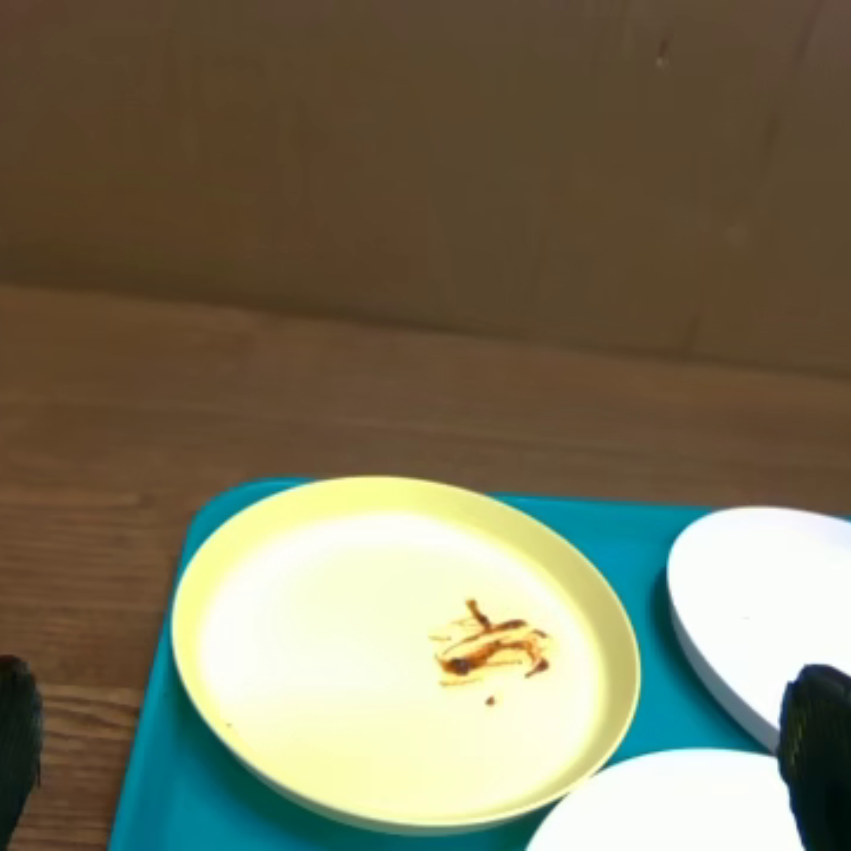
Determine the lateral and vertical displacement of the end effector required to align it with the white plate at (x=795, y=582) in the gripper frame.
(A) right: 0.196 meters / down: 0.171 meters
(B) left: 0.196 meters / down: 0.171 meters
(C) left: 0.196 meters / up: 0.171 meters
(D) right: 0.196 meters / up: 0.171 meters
A
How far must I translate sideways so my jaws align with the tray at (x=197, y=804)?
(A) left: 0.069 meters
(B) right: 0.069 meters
A
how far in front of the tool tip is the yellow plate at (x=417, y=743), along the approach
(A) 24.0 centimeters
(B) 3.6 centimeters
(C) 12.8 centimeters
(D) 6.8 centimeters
C
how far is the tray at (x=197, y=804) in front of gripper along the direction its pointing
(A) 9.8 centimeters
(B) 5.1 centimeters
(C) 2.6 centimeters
A
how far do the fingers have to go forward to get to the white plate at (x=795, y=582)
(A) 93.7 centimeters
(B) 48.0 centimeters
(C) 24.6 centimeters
C
